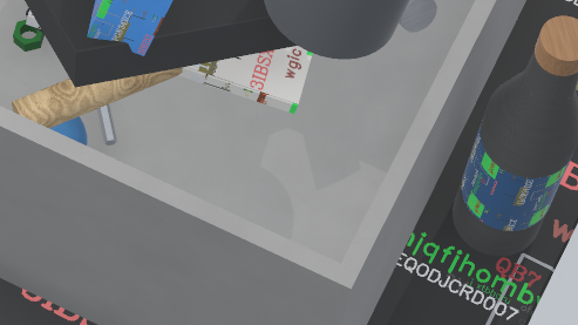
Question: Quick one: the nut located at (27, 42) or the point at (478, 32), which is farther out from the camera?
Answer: nut located at (27, 42)

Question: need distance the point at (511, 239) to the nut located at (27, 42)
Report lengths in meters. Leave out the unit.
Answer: 0.36

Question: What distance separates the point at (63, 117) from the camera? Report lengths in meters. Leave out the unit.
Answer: 1.17

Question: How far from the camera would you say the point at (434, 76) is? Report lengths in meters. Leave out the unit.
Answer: 1.28

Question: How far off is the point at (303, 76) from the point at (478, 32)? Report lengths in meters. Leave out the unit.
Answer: 0.19

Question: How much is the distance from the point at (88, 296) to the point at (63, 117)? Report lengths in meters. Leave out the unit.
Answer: 0.12

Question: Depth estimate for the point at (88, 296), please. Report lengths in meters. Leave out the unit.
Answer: 1.15

